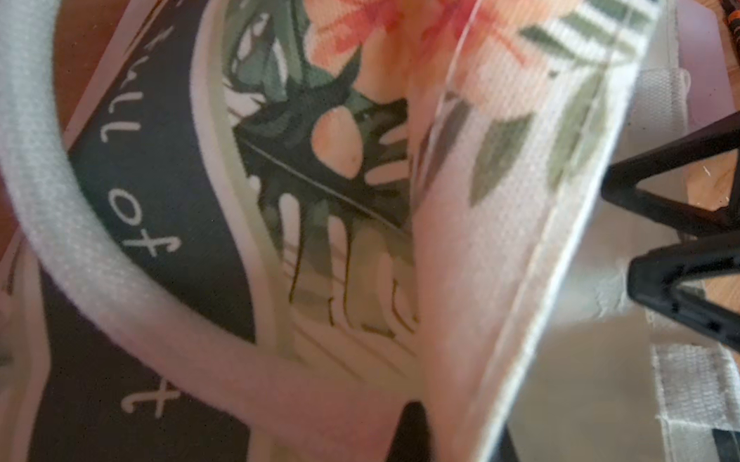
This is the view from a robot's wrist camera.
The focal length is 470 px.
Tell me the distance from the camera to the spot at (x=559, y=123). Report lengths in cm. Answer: 8.1
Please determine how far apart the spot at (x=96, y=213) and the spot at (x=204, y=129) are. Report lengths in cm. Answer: 3.7
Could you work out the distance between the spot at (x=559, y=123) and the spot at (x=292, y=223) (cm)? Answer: 8.2
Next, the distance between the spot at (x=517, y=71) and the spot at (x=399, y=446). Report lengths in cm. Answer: 6.6
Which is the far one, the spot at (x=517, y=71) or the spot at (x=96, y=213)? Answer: spot at (x=96, y=213)
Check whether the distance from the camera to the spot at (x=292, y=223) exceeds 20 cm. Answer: no
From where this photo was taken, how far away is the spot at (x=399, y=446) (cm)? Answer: 8.6
